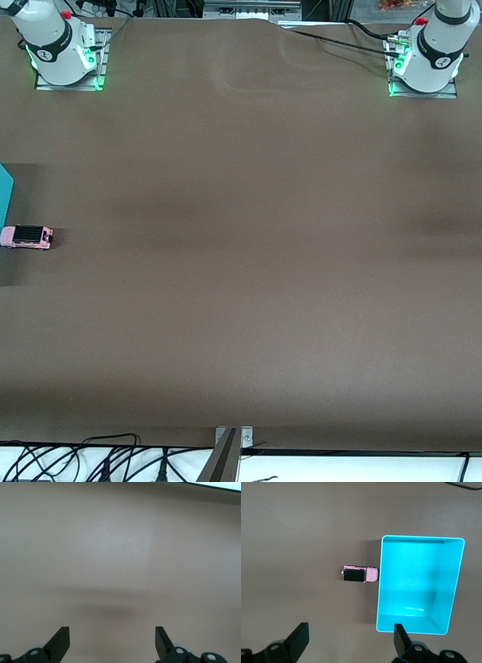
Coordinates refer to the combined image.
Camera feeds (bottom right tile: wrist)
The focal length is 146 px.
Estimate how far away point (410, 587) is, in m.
0.53
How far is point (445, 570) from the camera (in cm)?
47.3
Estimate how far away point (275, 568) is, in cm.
53.1
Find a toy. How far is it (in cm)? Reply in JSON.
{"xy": [359, 574], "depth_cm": 49.8}
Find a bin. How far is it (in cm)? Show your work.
Pixel: (452, 580)
Opposite edges: (379, 582), (456, 587)
Size in the image = √((456 - 379)² + (587 - 582)²) = 77 px
Physical size ≈ 24.1 cm
Distance from the camera = focal length · physical size / size in the image = 146 · 24.1 / 77 = 45.7 cm
